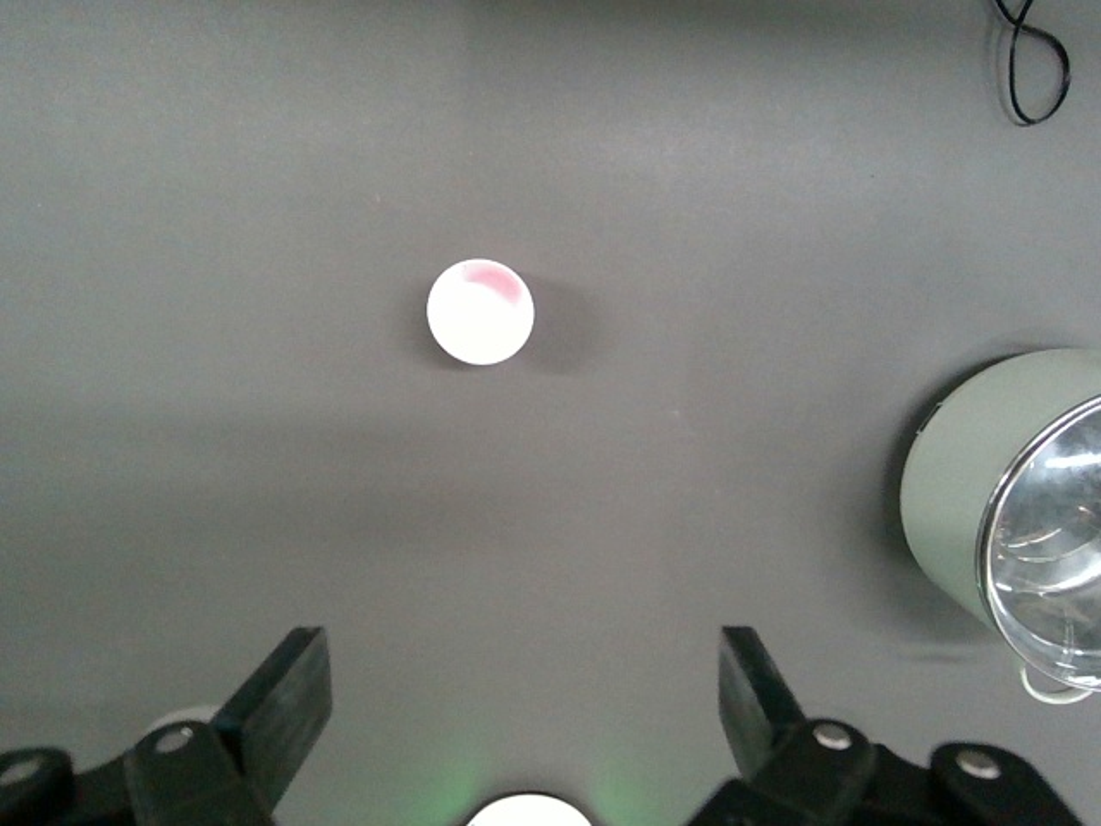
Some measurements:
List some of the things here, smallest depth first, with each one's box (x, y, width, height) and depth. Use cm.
- light green metal pot: [901, 349, 200, 353], 48.0 cm
- white round object: [427, 258, 108, 107], 53.7 cm

